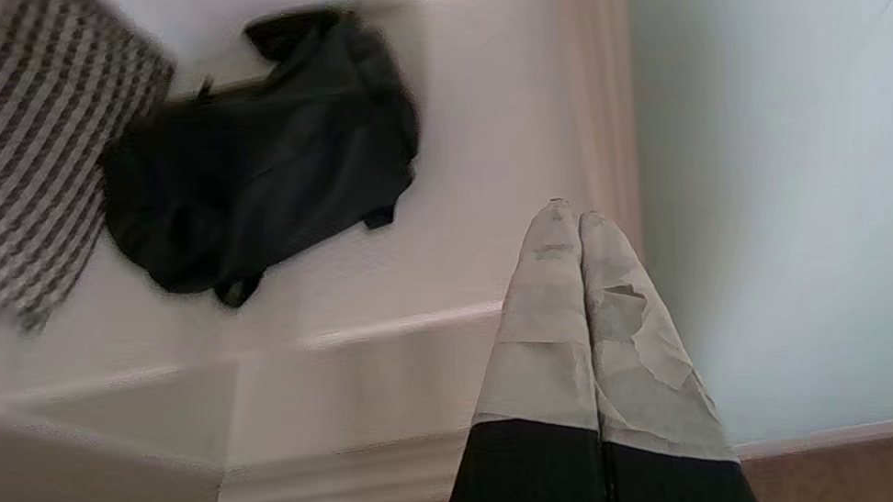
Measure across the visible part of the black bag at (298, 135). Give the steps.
Real span ≈ 35.0 cm
Edges: (114, 237), (400, 80)
Apparent span = √((400 − 114)² + (237 − 80)²) = 326 px
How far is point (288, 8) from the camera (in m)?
0.77
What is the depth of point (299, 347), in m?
0.60
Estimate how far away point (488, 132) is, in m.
0.68
